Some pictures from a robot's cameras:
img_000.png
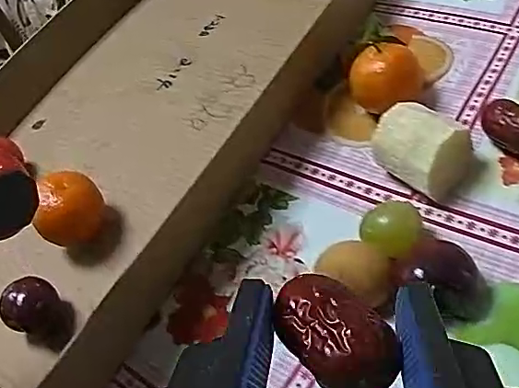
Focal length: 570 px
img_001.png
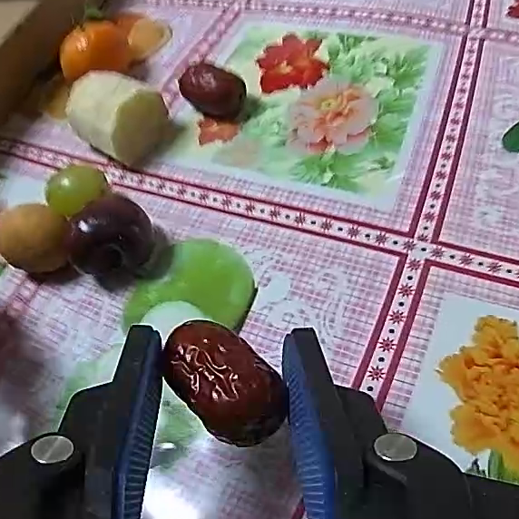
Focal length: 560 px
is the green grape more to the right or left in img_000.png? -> right
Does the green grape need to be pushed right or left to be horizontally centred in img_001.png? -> right
